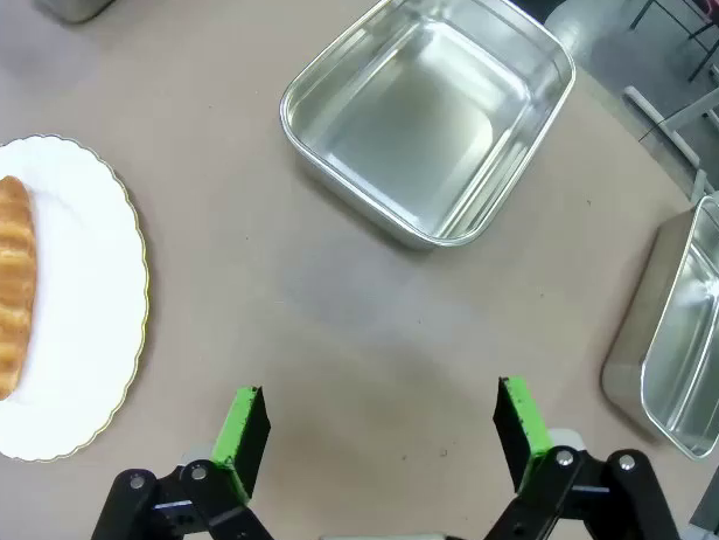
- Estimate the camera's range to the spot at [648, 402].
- 26.7 centimeters
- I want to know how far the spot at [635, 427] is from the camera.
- 26.3 centimeters
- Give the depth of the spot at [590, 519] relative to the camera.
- 8.5 centimeters
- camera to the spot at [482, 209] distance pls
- 23.3 centimeters
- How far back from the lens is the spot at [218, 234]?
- 24.6 centimeters
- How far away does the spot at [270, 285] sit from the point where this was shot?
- 24.5 centimeters
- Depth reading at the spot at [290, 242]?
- 25.0 centimeters
